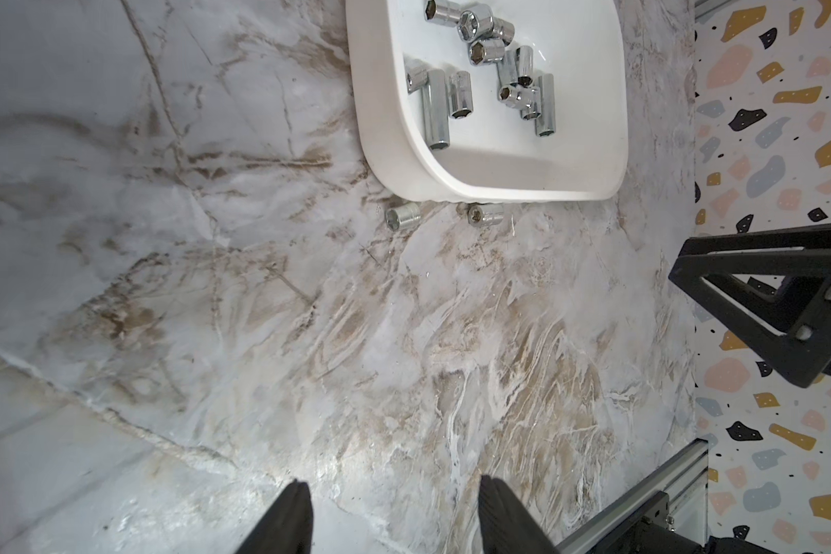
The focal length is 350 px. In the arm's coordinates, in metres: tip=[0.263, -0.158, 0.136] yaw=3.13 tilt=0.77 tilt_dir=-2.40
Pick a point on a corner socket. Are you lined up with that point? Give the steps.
Corner socket: pixel (401, 215)
Spot straight below the gripper: (270, 403)
Error right in the picture ≈ 0.078 m
Error up in the picture ≈ 0.107 m
Picture right, in the arm's axes = (cos(yaw), sin(yaw)) = (cos(3.13), sin(3.13)) = (-1.000, 0.012)
Picture up, in the arm's axes = (-sin(yaw), cos(yaw)) = (-0.012, -1.000)
Move = error right × picture right + error up × picture up = 0.078 × (-1.000, 0.012) + 0.107 × (-0.012, -1.000) = (-0.079, -0.106) m
Goal = tip + move = (0.263, -0.158) + (-0.079, -0.106) = (0.184, -0.264) m
Length of the move = √((-0.079)² + (-0.106)²) = 0.132 m
Lined up (within 0.02 m)? 0.132 ≥ 0.02, so no
